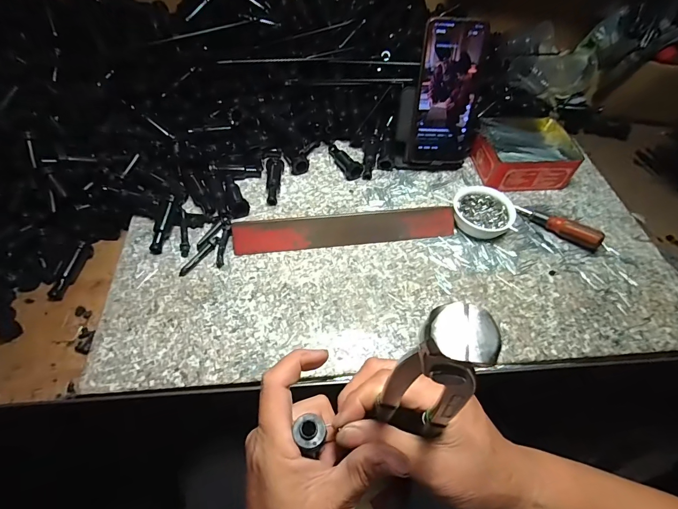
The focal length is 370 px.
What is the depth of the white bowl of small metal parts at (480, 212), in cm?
45.3
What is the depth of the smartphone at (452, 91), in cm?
47.1
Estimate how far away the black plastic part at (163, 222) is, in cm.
41.7
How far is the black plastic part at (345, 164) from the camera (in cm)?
51.0
